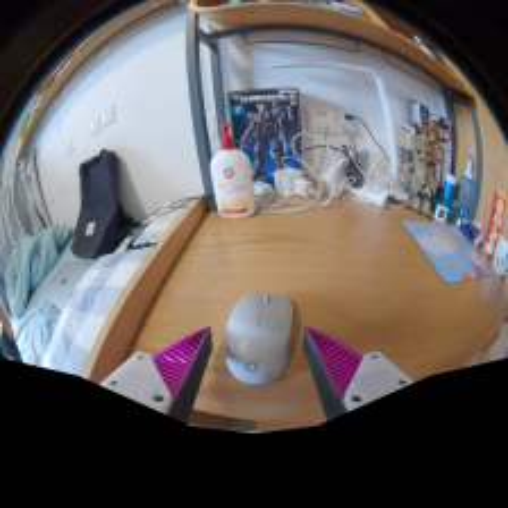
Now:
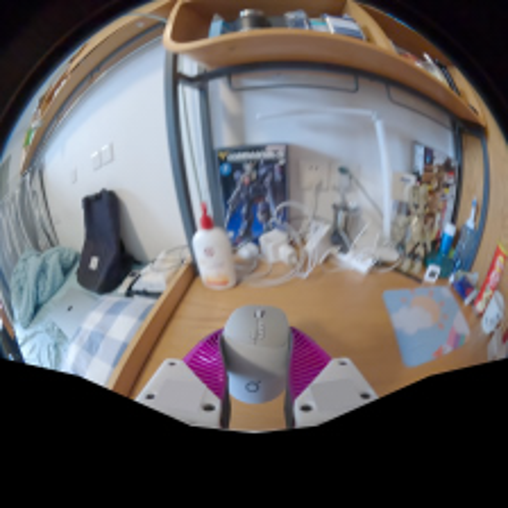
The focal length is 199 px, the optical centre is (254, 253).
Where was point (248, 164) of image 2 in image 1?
[261, 105]
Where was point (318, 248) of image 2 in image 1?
[334, 179]
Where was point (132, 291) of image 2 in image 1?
[133, 247]
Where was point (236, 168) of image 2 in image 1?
[249, 109]
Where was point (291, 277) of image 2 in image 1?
[311, 206]
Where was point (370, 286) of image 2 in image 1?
[389, 216]
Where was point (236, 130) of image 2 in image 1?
[246, 80]
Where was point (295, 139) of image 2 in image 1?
[303, 88]
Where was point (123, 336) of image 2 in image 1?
[124, 281]
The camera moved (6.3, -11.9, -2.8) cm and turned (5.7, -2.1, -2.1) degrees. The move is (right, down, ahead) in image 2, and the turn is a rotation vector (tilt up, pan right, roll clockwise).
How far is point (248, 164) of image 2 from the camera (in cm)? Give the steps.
Match in image 1: (261, 105)
Lens distortion: too large to triangulate
Depth ≈ 47.9 cm
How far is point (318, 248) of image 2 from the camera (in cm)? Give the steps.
Match in image 1: (334, 179)
Lens distortion: too large to triangulate
Depth ≈ 46.8 cm
